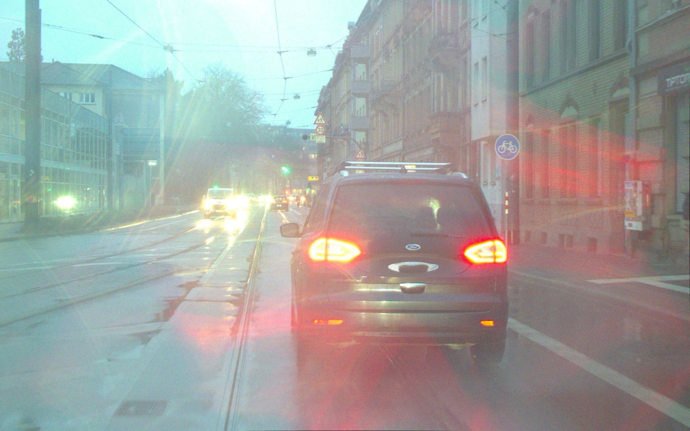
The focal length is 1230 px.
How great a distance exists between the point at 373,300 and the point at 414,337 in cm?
42

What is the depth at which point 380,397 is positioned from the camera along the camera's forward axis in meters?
9.50

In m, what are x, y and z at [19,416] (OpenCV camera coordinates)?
(-2.17, 1.37, 8.26)

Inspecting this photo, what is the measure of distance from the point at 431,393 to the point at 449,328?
0.52 m

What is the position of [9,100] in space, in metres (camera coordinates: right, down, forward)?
(-14.85, -4.91, 54.93)

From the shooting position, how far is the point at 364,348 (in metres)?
9.63

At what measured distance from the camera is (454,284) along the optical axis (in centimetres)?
969

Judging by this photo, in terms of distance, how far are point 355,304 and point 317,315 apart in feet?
1.08

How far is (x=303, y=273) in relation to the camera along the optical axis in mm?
9698

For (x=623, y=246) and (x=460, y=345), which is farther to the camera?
(x=623, y=246)

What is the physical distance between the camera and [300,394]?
9493 millimetres

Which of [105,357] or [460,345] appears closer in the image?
[460,345]

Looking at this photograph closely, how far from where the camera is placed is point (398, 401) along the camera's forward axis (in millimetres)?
9519

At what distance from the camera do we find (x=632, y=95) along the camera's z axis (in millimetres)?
27641

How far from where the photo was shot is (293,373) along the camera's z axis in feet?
31.8

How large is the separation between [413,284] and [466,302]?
44 centimetres

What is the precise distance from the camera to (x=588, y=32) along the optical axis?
32143 mm

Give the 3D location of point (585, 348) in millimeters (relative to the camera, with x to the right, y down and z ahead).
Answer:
(1861, 1050, 9428)

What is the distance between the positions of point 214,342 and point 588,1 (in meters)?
24.7

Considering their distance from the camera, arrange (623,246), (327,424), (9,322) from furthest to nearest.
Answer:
1. (623,246)
2. (9,322)
3. (327,424)

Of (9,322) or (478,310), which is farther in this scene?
(9,322)

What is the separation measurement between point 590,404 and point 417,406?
4.34ft

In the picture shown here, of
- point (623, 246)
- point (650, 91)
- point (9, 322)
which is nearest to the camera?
point (9, 322)
